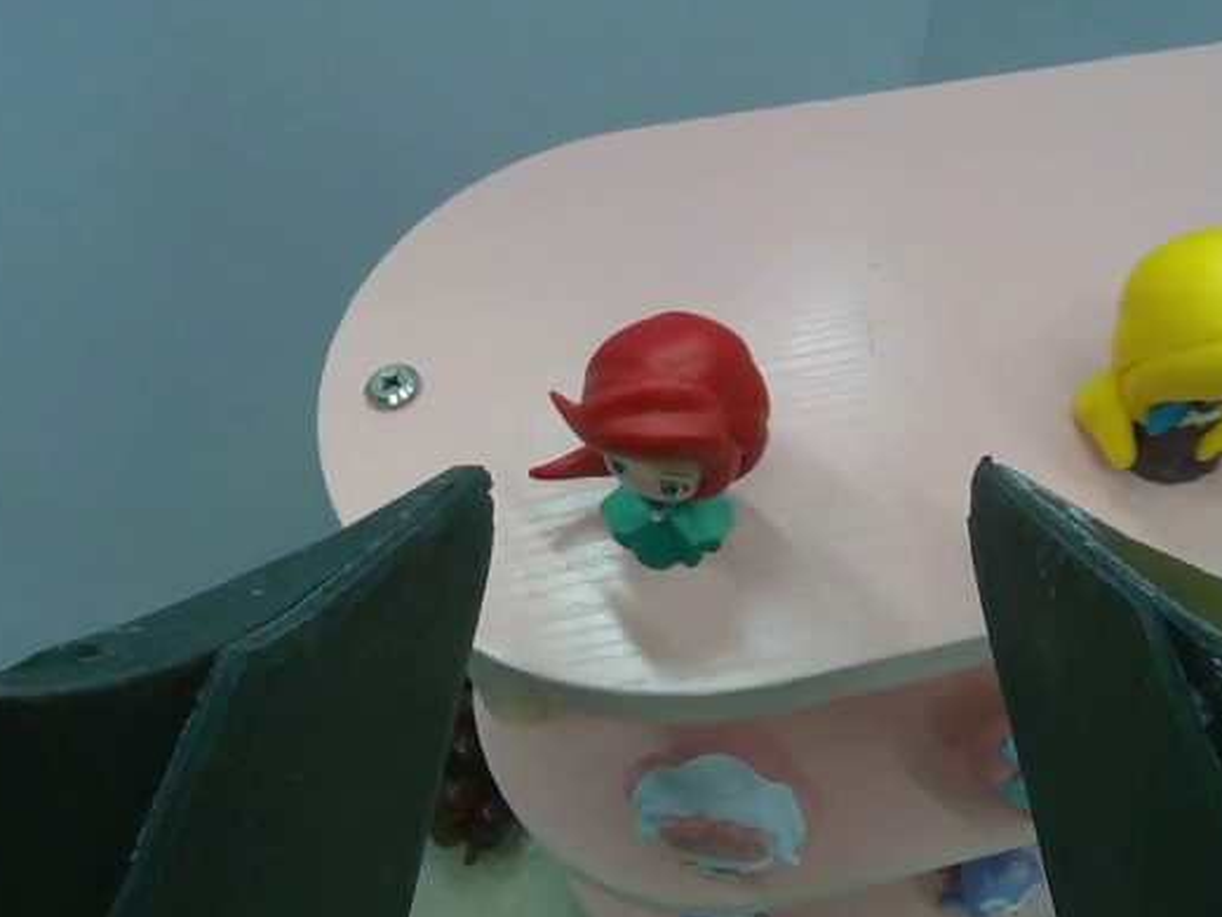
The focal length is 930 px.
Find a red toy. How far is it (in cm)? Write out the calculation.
Location: (673, 415)
Opposite edges: (588, 369), (732, 482)
Span in the image = √((732 − 588)² + (482 − 369)²) = 183 px
True span ≈ 3.2 cm
Depth = focal length × true span / span in the image = 930 × 3.2 / 183 = 16.3 cm
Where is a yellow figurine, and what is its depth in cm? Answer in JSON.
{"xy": [1216, 299], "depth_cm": 16.3}
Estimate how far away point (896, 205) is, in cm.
26.0
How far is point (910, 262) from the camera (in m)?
0.24
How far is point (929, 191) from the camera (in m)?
0.26
